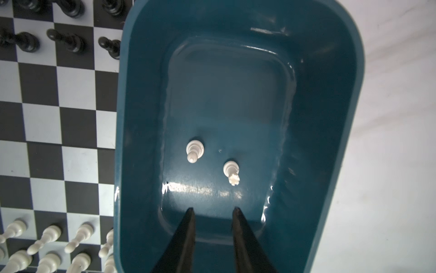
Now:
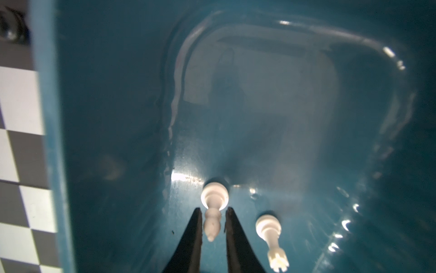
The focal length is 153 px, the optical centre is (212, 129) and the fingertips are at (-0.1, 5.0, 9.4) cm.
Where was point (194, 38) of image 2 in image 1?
[178, 51]
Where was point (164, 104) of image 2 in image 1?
[162, 90]
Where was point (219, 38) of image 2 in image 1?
[192, 51]
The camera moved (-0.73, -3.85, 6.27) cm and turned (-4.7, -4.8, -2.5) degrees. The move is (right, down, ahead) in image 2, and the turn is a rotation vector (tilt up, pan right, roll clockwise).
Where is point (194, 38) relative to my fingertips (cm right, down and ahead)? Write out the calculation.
In image 1: (178, 51)
Lens distortion: small
Corrected for the turn = (178, 51) rotated by (4.7, 4.8, 2.5) degrees = (194, 35)
Parallax in y = 35 − 38 = -3 px, too small to triangulate
Depth by eye ≈ 8.6 cm
Right of the camera ≈ -1.0 cm
Down from the camera ≈ -4.8 cm
From the fingertips = (right, down, depth) − fingertips = (-1.0, -4.8, 8.6) − (-0.1, 5.0, 9.4) = (-0.9, -9.8, -0.8) cm
Would closing now pinch that exact spot? no
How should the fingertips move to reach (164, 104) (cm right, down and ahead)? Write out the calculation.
In image 1: (162, 90)
Lens distortion: small, but non-square pixels can throw off triangulation
Depth by eye ≈ 9.3 cm
Right of the camera = (x − centre x) × depth ÷ focal length = (164 − 212) × 9.3 ÷ 153 = -2.9 cm
Down from the camera = (y − centre y) × depth ÷ focal length = (104 − 129) × 9.3 ÷ 153 = -1.5 cm
From the fingertips = (right, down, depth) − fingertips = (-2.9, -1.5, 9.3) − (-0.1, 5.0, 9.4) = (-2.8, -6.5, -0.1) cm
Would closing now pinch that exact spot? no
